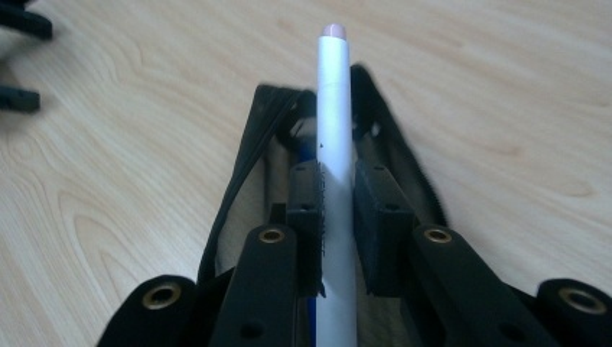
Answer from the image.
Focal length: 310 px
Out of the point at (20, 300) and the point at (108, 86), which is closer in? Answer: The point at (20, 300).
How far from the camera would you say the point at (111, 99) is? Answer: 10.6 inches.
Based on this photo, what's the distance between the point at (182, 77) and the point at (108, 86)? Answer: 2.8 inches.
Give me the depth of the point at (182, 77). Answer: 10.5 inches.
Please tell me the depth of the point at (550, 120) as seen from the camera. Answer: 7.9 inches.
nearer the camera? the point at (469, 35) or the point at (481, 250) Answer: The point at (481, 250).
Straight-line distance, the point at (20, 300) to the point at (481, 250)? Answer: 11.3 inches.
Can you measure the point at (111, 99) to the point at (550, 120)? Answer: 13.1 inches.
